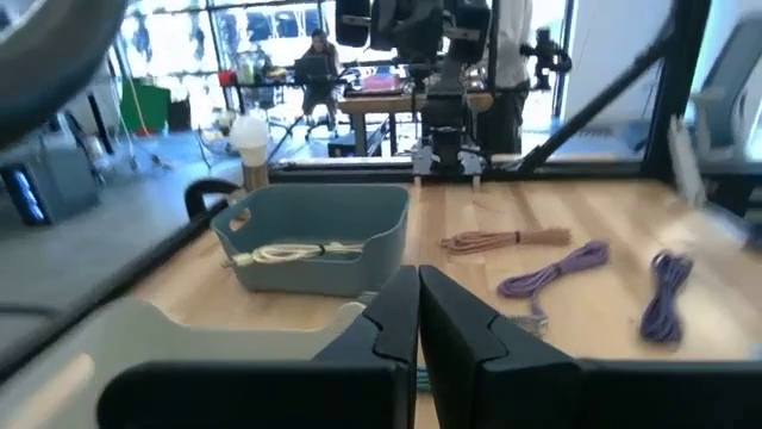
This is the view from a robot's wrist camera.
tool tip to the light grey bin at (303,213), distance please
Answer in inches.

16.7 inches

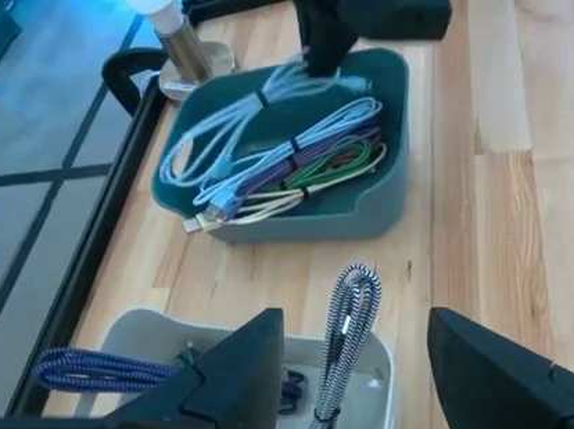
tool tip to the light grey bin at (150,336), distance please
Answer in inches.

9.8 inches

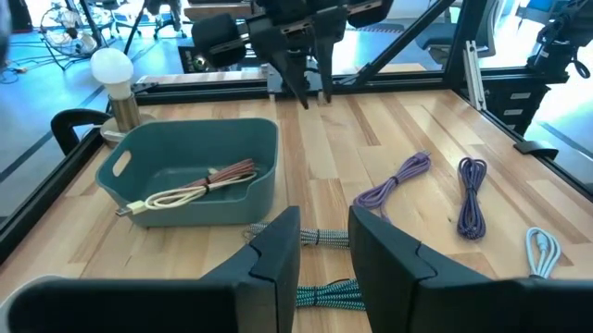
tool tip to the teal bin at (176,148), distance please
Answer in inches.

15.4 inches

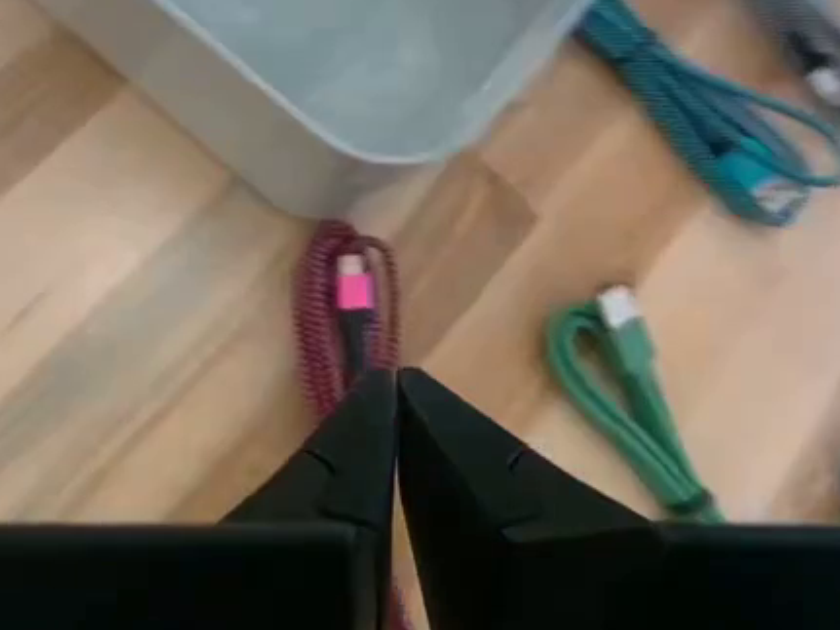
tool tip to the light grey bin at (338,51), distance please
Answer in inches.

5.8 inches

